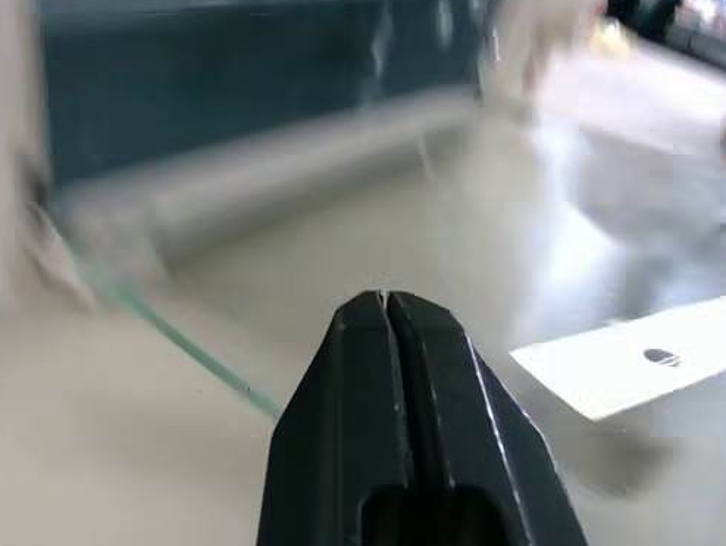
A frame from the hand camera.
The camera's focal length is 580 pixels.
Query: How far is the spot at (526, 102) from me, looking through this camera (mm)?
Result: About 408 mm.
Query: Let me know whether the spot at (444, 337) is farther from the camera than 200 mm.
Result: No.
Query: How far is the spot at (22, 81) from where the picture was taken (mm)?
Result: About 139 mm.
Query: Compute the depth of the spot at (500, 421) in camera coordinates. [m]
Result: About 0.066 m.
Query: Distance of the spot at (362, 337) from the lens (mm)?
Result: About 74 mm.
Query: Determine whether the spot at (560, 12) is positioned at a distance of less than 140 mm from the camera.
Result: No.
